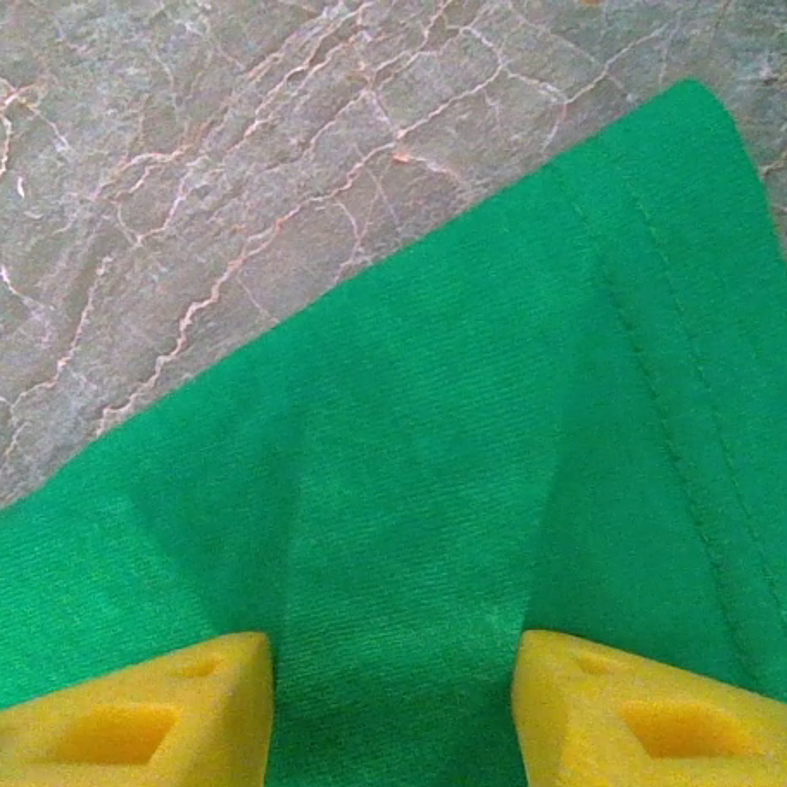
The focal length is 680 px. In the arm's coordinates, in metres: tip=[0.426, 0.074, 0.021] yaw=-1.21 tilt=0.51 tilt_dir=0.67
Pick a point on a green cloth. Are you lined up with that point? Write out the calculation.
Green cloth: at (580, 415)
Where the gripper would land: (396, 662)
Offset right in the picture ≈ 0.024 m
Offset up in the picture ≈ 0.034 m
Picture right, in the arm's axes = (cos(yaw), sin(yaw)) = (cos(-1.21), sin(-1.21)) = (0.353, -0.936)
Picture up, in the arm's axes = (-sin(yaw), cos(yaw)) = (0.936, 0.353)
Move = offset right × picture right + offset up × picture up = 0.024 × (0.353, -0.936) + 0.034 × (0.936, 0.353) = (0.040, -0.010) m
Target = tip + move = (0.426, 0.074) + (0.040, -0.010) = (0.466, 0.064) m
Length of the move = √(0.040² + (-0.010)²) = 0.041 m
Lined up (within 0.02 m)? 0.041 ≥ 0.02, so no
